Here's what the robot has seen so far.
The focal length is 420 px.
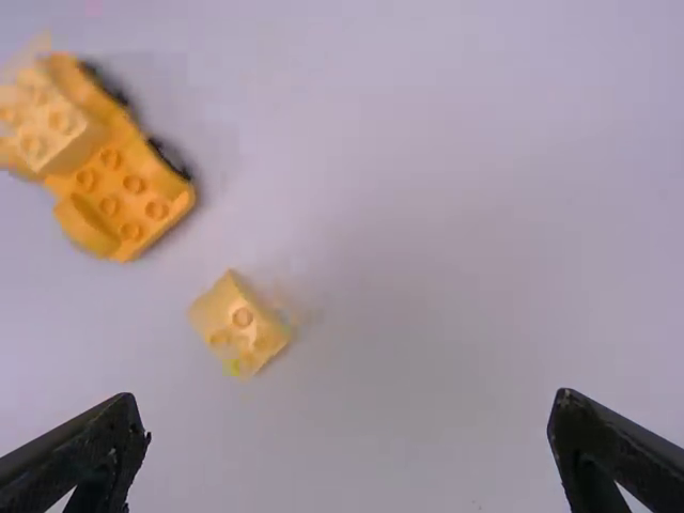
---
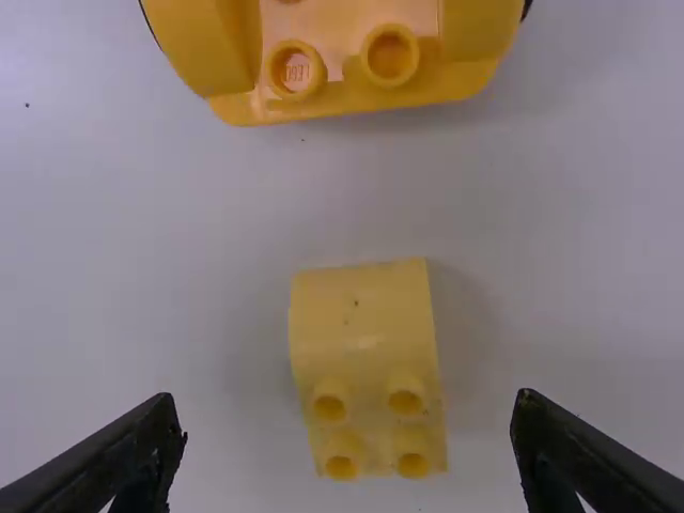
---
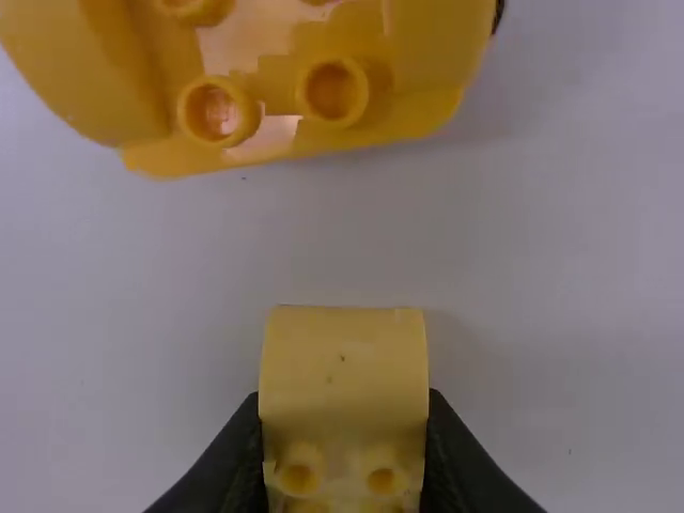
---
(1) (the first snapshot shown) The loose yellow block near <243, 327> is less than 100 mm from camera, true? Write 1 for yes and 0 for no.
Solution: 0
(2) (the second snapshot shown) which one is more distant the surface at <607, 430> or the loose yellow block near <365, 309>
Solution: surface at <607, 430>
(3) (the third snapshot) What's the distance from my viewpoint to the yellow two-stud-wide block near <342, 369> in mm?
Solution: 79
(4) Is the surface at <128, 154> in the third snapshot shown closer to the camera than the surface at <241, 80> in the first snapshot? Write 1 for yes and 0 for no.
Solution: 1
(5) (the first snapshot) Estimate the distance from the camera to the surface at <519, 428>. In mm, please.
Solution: 225
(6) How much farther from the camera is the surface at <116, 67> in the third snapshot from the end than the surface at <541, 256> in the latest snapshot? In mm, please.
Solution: 130
